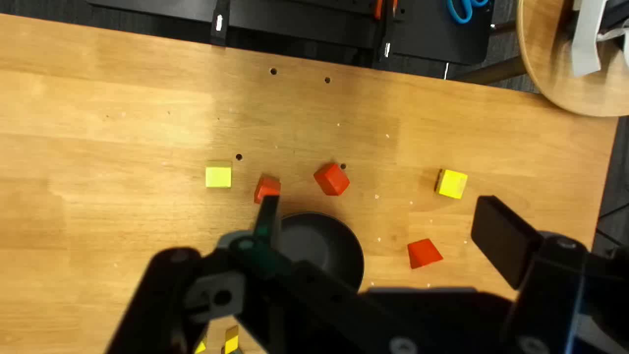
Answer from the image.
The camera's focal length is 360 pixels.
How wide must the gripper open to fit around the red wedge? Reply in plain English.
Side to side, the width of the red wedge is about 47 millimetres.
